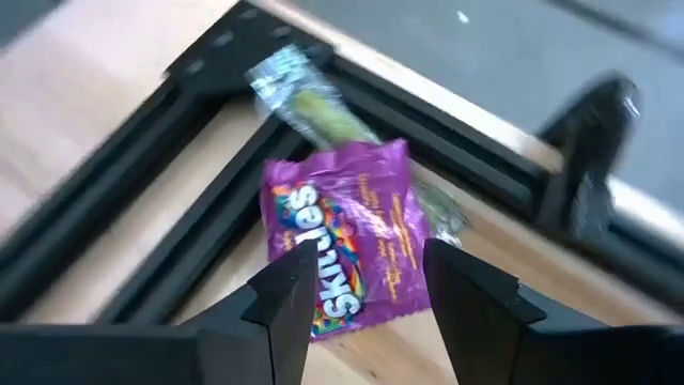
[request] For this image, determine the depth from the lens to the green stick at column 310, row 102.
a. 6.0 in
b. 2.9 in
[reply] a
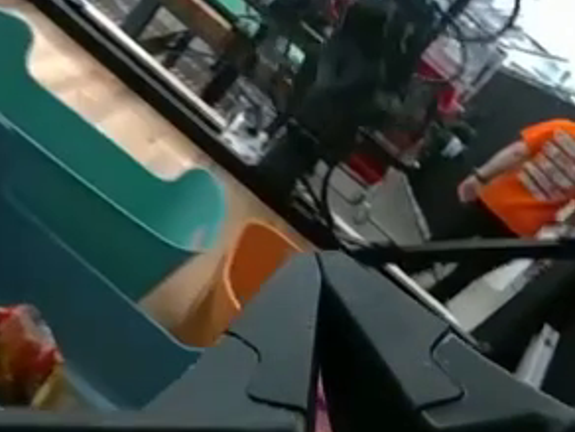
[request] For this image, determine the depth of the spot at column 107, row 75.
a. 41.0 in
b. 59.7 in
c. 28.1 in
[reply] c
